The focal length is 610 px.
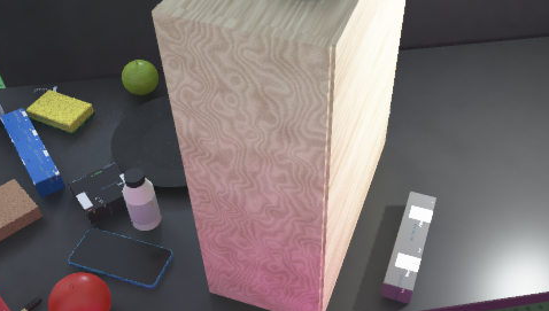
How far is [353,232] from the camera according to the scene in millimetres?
981

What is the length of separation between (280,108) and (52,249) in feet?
1.841

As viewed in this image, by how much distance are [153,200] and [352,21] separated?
51.8 centimetres

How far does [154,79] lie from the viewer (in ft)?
3.975

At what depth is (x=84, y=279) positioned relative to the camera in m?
0.853

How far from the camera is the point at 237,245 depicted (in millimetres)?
796

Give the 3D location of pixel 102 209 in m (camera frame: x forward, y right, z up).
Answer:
(1.007, -0.279, -0.088)

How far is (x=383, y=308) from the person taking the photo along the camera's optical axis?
2.900ft

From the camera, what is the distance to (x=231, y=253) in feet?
2.673

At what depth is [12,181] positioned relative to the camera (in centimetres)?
105.0

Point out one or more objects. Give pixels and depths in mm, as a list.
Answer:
- box (100,192): 1022 mm
- bottle (140,200): 947 mm
- sponge (60,111): 1170 mm

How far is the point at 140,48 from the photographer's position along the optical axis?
1.432 meters

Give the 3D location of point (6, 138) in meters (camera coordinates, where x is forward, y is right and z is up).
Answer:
(1.163, -0.497, 0.031)
